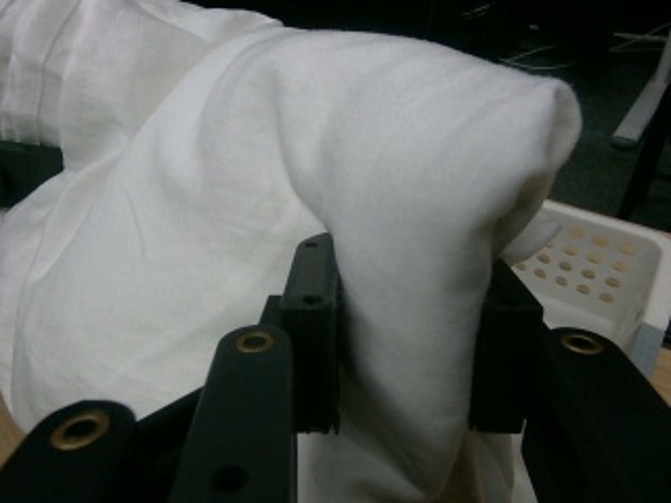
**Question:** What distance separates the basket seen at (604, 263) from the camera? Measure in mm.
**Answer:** Approximately 287 mm.

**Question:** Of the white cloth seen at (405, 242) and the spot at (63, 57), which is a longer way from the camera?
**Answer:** It's the spot at (63, 57).

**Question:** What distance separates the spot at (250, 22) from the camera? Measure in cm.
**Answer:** Around 14.9 cm.

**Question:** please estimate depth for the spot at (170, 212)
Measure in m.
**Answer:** I'd estimate 0.113 m.

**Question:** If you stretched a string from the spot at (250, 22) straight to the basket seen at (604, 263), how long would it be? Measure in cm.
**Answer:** 25.7 cm

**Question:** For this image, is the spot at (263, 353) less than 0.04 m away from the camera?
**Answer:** No.

